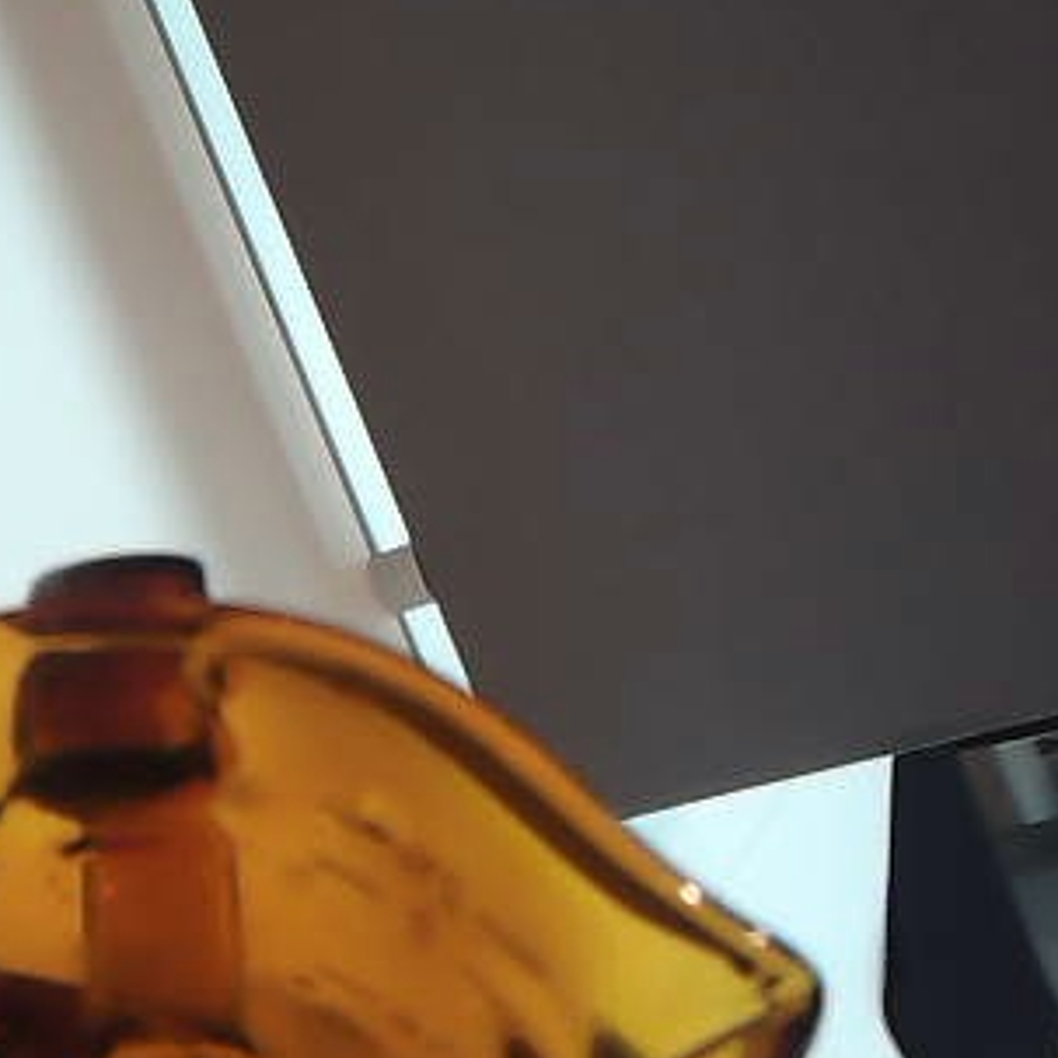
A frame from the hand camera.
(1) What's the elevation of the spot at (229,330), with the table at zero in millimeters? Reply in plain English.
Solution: Measured up from the table, the spot at (229,330) is at 0 mm.
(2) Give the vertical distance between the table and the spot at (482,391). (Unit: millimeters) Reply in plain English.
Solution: Measured up from the table, the spot at (482,391) is at 75 mm.
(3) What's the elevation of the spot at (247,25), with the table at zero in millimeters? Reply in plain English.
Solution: Measured up from the table, the spot at (247,25) is at 46 mm.
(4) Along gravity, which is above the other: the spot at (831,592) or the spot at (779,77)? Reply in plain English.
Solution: Of the spot at (831,592) and the spot at (779,77), the spot at (779,77) is higher.
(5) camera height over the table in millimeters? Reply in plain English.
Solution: The lens's height over the table is 276 mm.
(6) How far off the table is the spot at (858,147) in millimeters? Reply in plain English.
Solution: Measured up from the table, the spot at (858,147) is at 210 mm.
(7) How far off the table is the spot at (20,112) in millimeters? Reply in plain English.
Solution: Measured up from the table, the spot at (20,112) is at 0 mm.
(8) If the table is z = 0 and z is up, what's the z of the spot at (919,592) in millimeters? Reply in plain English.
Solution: Measured up from the table, the spot at (919,592) is at 177 mm.
